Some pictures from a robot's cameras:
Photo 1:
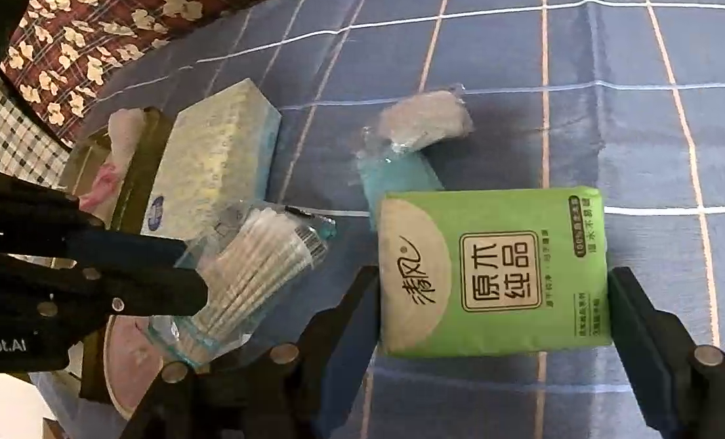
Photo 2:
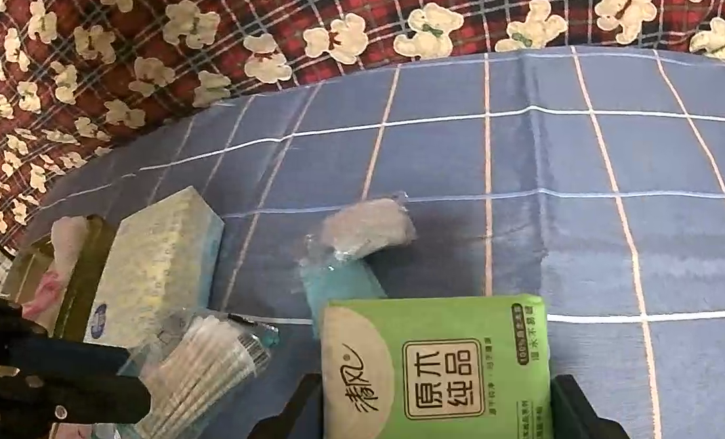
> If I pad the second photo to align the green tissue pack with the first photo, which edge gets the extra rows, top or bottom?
bottom
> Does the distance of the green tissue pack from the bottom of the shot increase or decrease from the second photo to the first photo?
increase
